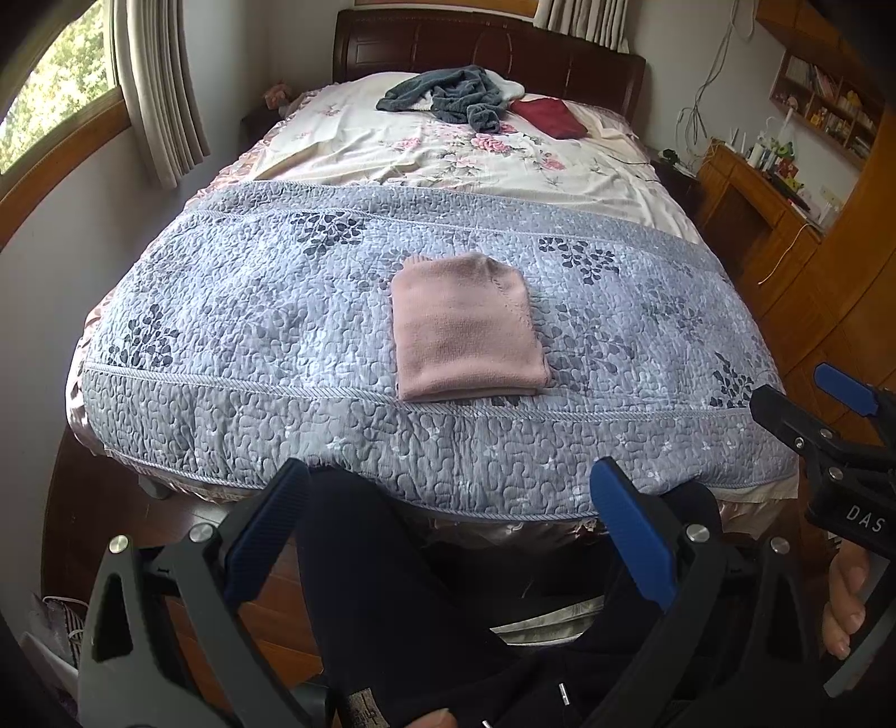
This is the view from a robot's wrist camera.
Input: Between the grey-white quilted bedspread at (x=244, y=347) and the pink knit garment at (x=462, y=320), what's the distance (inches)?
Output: about 14.0 in
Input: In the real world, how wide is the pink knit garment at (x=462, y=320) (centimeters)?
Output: about 22.1 cm
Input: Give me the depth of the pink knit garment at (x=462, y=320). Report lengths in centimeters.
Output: about 52.0 cm
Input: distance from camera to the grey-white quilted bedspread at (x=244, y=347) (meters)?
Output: about 0.490 m
